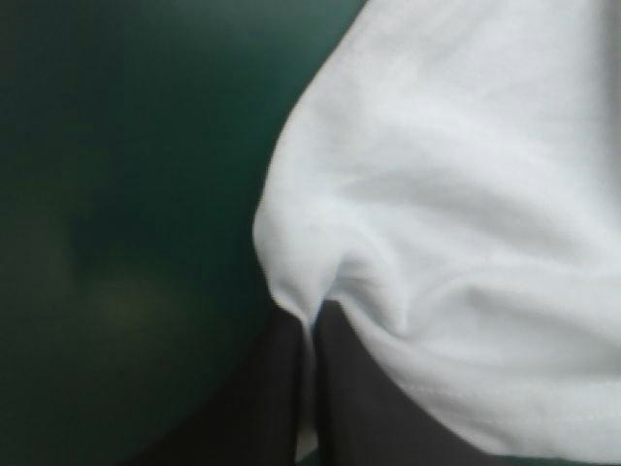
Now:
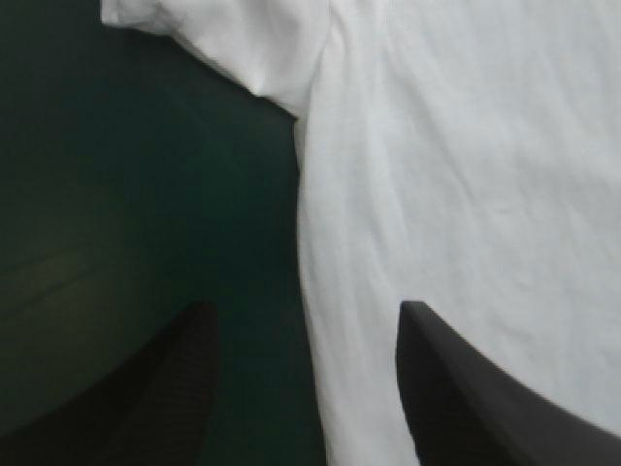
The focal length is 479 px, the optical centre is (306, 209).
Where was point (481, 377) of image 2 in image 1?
on the gripper
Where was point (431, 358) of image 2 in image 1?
on the gripper
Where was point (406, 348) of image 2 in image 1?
on the gripper
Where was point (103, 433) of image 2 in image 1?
on the gripper
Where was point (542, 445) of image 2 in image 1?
on the gripper
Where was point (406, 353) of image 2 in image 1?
on the gripper
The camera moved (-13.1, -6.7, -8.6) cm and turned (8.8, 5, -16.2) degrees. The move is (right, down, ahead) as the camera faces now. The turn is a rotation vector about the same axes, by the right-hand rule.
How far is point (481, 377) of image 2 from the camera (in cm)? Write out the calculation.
Match in image 1: it moves with the camera, so can't triangulate
Depth by eye ≈ 8.2 cm
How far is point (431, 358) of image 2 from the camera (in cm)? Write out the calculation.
Match in image 1: it moves with the camera, so can't triangulate
Depth by eye ≈ 9.3 cm
